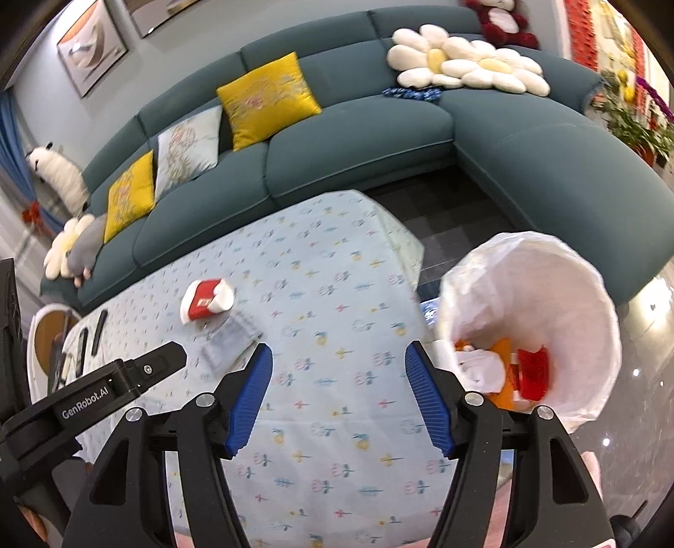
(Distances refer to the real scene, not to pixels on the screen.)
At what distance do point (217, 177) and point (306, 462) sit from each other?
1.013 meters

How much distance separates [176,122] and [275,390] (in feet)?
4.940

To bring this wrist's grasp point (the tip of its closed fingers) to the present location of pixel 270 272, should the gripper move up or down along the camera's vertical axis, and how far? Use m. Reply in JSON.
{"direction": "up", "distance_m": 0.054}

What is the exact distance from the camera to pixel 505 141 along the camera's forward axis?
544 millimetres

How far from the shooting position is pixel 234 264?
469mm

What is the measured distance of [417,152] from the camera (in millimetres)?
791

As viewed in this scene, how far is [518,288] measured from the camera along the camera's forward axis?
342 mm

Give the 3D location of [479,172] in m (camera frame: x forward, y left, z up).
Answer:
(0.671, -0.432, 0.342)

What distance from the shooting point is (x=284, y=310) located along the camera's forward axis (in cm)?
36.9

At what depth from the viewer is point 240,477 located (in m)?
0.238

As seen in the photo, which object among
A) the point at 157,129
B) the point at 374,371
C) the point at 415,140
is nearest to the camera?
the point at 374,371

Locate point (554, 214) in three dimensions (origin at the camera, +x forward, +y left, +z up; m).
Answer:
(0.414, -0.472, 0.151)

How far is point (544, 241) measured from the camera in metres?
0.264

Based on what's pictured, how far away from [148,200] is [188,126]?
42.9 cm

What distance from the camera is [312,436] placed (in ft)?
0.833

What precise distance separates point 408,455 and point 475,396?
0.649 ft

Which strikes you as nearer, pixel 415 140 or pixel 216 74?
pixel 415 140

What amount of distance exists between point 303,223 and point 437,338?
324mm

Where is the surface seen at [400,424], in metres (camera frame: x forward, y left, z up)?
(0.237, -0.064, -0.146)

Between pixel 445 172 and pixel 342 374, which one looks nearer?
pixel 342 374

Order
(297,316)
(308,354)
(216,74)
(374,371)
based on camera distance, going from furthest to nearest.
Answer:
(216,74) > (297,316) > (308,354) > (374,371)

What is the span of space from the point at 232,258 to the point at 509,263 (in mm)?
476

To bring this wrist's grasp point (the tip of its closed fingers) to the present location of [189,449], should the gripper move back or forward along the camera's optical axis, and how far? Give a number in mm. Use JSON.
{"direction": "back", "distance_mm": 77}

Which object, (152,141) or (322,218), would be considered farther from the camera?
(152,141)

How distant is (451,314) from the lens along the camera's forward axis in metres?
0.265

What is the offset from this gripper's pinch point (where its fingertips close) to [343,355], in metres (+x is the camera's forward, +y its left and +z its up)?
(0.174, -0.004, -0.050)

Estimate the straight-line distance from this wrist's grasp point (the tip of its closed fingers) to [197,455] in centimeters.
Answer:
8.8
